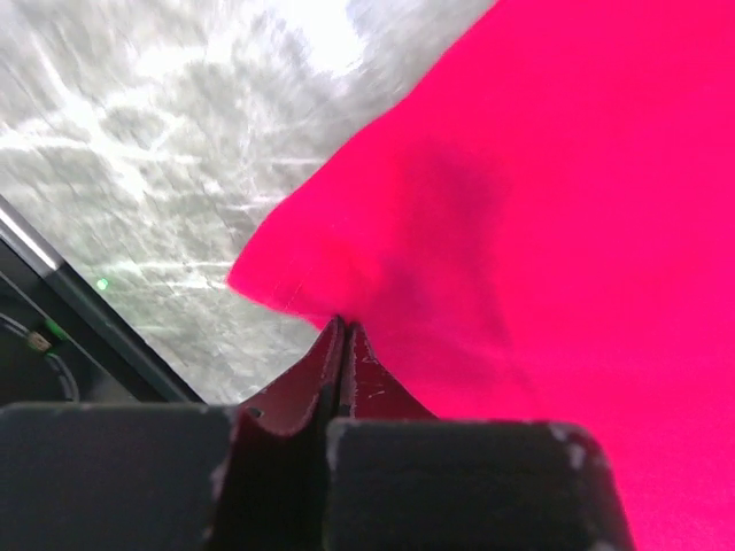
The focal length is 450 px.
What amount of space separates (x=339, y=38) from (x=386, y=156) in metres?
0.03

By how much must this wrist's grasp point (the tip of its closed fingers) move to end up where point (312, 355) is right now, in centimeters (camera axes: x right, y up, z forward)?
(-0.7, -0.1, -3.9)

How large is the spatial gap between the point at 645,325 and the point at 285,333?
0.12 metres

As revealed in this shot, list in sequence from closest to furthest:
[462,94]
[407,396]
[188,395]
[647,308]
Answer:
[407,396]
[462,94]
[647,308]
[188,395]

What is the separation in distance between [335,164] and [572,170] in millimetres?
63

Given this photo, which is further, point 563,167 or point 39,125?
point 39,125

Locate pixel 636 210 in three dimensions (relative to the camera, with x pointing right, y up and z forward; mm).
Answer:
(72, 18, 119)

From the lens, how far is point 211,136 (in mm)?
129

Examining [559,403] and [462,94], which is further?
[559,403]

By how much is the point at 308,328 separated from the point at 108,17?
4.32 inches

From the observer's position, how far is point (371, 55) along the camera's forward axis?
0.11 m

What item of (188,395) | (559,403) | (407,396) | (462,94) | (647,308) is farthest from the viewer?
(188,395)

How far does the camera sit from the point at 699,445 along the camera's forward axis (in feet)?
0.52

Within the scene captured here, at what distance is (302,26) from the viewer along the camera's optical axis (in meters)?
0.11

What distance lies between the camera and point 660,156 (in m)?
0.11

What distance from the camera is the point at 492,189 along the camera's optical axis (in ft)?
0.40

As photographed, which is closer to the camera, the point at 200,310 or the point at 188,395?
the point at 200,310

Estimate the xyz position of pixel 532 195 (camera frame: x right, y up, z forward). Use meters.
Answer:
(0.045, 0.022, 0.122)

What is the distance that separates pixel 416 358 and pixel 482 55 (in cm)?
9.9

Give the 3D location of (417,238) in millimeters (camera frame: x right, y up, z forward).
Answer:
(15, 12, 134)

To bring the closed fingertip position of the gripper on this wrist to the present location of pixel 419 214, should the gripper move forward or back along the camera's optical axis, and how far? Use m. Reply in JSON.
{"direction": "back", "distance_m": 0.019}

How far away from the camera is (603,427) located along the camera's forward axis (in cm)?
16.5

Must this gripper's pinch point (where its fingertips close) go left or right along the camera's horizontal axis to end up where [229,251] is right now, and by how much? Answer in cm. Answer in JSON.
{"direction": "left", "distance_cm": 4.0}

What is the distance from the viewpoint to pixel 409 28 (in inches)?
4.17

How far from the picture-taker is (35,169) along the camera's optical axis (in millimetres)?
146

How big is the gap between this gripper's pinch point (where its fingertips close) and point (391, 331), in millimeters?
16

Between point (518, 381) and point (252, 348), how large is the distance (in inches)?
3.96
